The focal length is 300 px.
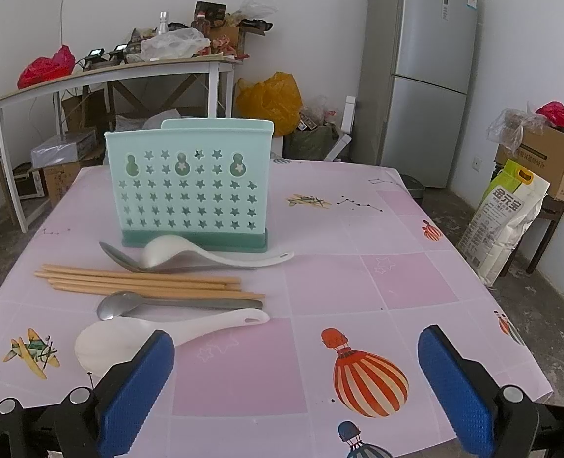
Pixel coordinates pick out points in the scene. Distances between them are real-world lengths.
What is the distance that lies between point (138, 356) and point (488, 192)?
56.87 inches

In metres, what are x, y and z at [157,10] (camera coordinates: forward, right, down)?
(1.706, -0.952, -1.676)

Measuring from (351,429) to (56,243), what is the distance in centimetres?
41.8

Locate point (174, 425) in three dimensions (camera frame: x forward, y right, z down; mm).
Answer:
(167, -76, 134)

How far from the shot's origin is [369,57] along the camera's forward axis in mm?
1902

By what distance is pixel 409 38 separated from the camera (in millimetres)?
1461

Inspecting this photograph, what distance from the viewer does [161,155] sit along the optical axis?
0.967 ft

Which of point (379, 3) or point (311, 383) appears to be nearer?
point (311, 383)

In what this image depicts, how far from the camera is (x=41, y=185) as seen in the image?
4.871 feet

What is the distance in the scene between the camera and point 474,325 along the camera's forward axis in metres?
0.262

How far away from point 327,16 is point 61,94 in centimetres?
196.6

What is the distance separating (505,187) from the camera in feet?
3.446

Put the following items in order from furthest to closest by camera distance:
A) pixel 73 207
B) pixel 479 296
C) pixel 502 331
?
pixel 73 207, pixel 479 296, pixel 502 331

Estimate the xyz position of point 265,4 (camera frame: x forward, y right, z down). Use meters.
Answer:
(1.739, -0.134, -1.627)

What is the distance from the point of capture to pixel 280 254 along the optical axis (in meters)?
0.357

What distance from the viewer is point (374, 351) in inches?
9.31

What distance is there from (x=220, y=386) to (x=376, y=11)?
2.350 meters

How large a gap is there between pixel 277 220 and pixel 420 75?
1.733 meters

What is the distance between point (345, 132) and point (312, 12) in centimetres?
99.9

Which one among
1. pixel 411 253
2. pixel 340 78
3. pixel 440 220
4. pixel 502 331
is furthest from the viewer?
pixel 340 78

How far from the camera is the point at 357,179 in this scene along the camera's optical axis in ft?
1.987

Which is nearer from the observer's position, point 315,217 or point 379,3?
point 315,217

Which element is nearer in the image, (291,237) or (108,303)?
(108,303)
